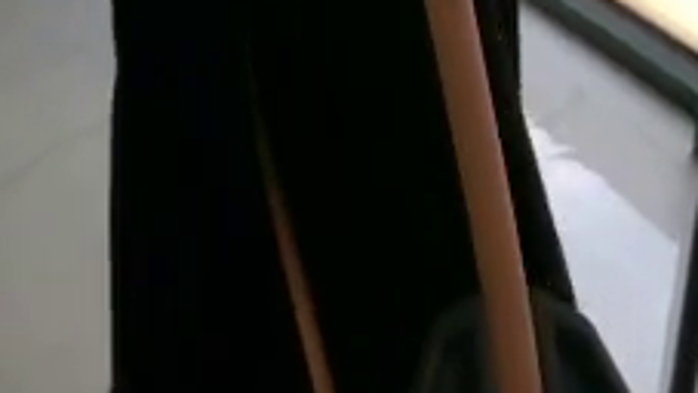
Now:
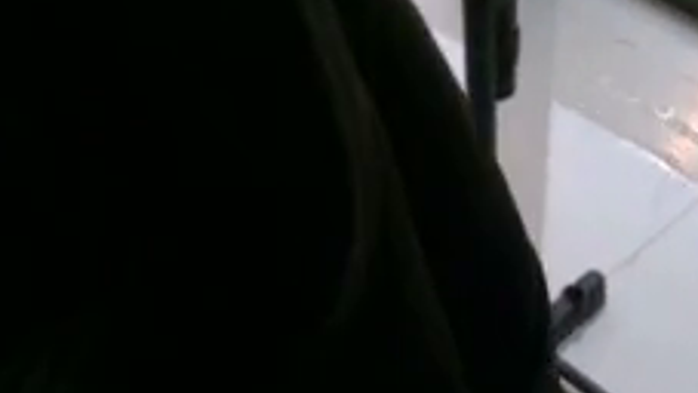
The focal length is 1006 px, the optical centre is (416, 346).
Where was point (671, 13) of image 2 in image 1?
out of view
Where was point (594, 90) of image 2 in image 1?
out of view
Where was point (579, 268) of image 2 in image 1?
out of view
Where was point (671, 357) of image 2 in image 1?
out of view
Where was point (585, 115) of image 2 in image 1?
out of view
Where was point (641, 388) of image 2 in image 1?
out of view
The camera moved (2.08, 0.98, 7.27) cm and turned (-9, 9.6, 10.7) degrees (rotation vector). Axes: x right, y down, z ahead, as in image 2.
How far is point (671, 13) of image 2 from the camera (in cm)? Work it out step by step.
Match in image 1: out of view, so can't triangulate
Depth ≈ 113.4 cm
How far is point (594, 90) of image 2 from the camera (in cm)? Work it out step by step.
Match in image 1: out of view, so can't triangulate
Depth ≈ 107.4 cm
